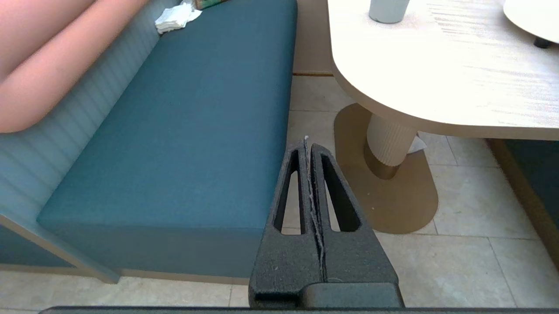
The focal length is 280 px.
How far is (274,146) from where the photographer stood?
72.1cm

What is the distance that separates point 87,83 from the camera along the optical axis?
75.5cm

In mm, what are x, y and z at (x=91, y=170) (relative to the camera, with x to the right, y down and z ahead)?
(-455, 28, 686)

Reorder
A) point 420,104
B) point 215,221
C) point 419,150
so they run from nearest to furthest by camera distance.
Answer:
point 420,104, point 215,221, point 419,150

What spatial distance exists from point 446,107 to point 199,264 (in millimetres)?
700

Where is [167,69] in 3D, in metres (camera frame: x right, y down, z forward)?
(-0.378, -0.299, 0.952)

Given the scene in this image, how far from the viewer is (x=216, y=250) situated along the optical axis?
0.68 meters

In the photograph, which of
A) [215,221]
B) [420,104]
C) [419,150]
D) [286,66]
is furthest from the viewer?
[419,150]

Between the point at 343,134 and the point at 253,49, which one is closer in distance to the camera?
the point at 253,49

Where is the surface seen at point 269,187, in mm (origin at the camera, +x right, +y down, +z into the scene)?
(-25, 65, 649)

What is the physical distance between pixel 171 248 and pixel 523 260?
3.870 feet

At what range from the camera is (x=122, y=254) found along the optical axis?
76.1 centimetres

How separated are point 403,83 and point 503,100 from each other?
122mm

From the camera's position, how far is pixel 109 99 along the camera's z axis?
84.1 centimetres

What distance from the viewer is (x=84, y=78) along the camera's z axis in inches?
29.30

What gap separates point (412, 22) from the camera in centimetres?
49.6

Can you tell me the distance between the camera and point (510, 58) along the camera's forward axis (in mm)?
419

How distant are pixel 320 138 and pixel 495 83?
1.02 m

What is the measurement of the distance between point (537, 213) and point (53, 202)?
1536 mm

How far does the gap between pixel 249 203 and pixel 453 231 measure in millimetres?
891

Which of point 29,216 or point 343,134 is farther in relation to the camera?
point 343,134

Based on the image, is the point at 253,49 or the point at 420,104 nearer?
the point at 420,104

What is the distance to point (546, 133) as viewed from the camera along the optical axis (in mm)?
329
